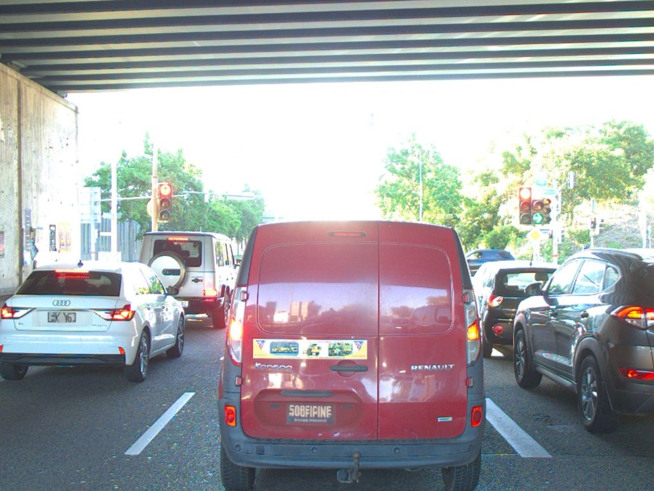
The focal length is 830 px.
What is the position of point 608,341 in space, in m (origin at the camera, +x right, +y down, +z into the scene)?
(2.52, 0.81, 7.29)

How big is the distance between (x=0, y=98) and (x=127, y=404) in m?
9.02

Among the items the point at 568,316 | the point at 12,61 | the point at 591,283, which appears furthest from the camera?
the point at 12,61

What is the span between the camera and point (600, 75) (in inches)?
715

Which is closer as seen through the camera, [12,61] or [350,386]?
[350,386]

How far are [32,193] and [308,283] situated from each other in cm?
1347

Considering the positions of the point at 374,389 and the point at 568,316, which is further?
the point at 568,316

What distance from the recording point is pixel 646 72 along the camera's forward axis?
18067 mm

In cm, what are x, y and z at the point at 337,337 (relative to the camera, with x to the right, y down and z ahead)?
(6, 54, 506)

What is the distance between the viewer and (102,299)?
985 cm

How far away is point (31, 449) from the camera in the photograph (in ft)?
21.8

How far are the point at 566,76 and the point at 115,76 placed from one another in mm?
10057

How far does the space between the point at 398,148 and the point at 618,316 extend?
68388 mm

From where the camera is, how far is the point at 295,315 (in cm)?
513

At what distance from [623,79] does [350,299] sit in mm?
15273

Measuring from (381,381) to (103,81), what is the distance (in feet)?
50.4

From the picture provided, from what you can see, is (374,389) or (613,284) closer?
(374,389)

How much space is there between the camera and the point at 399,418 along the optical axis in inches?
197

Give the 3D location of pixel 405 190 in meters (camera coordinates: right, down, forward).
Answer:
(7.01, -4.58, 73.18)

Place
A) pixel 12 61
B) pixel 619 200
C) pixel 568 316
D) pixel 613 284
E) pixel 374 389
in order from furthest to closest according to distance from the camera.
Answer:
pixel 619 200 > pixel 12 61 > pixel 568 316 > pixel 613 284 > pixel 374 389

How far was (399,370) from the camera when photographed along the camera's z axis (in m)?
5.02

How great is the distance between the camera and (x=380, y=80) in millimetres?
18955

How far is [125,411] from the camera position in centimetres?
838
